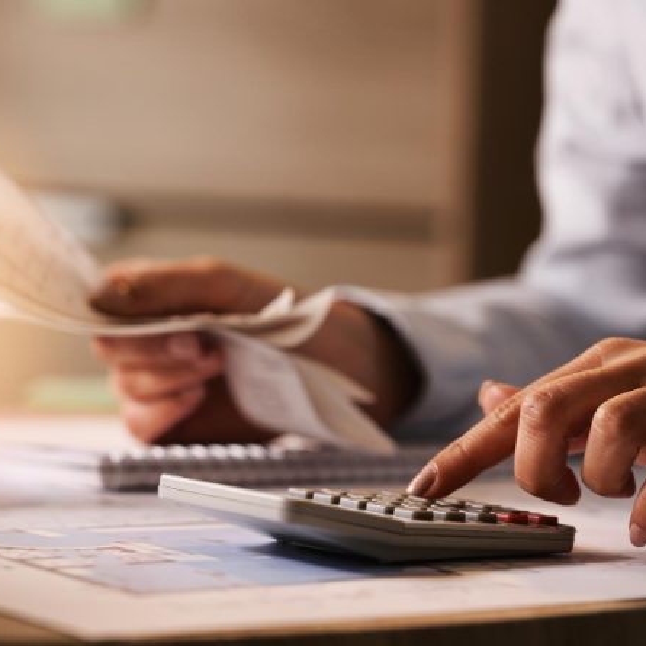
the calculator at column 378, row 520 depth	0.738 metres
